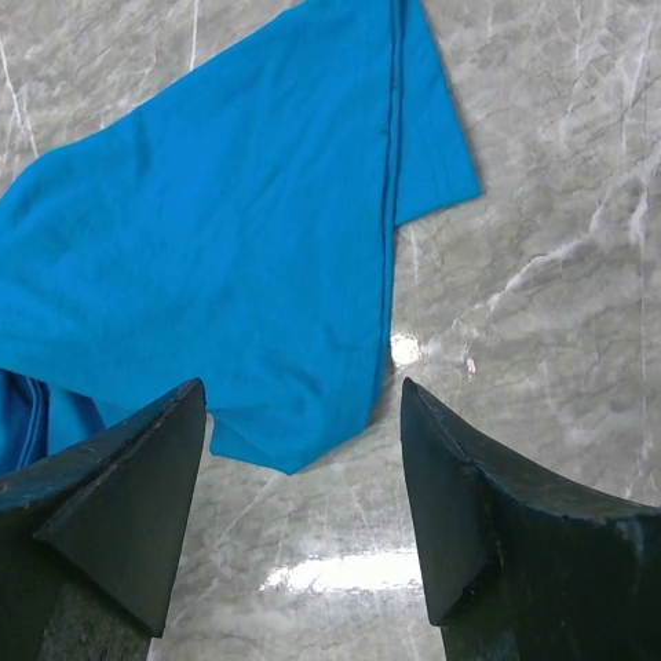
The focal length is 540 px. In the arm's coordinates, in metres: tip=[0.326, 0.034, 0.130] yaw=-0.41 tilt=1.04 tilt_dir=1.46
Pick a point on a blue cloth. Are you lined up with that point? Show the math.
Blue cloth: at (208, 240)
Where the gripper would land, going straight down: (424, 389)
Gap right in the image ≈ -0.118 m
Gap up in the image ≈ 0.082 m
Image right, in the arm's axes = (cos(yaw), sin(yaw)) = (cos(-0.41), sin(-0.41)) = (0.917, -0.399)
Image up, in the arm's axes = (-sin(yaw), cos(yaw)) = (0.399, 0.917)
Move = gap right × image right + gap up × image up = -0.118 × (0.917, -0.399) + 0.082 × (0.399, 0.917) = (-0.075, 0.122) m
Goal = tip + move = (0.326, 0.034) + (-0.075, 0.122) = (0.251, 0.156) m
Distance to move = √((-0.075)² + 0.122²) = 0.143 m
Lined up (within 0.02 m)? 0.143 ≥ 0.02, so no
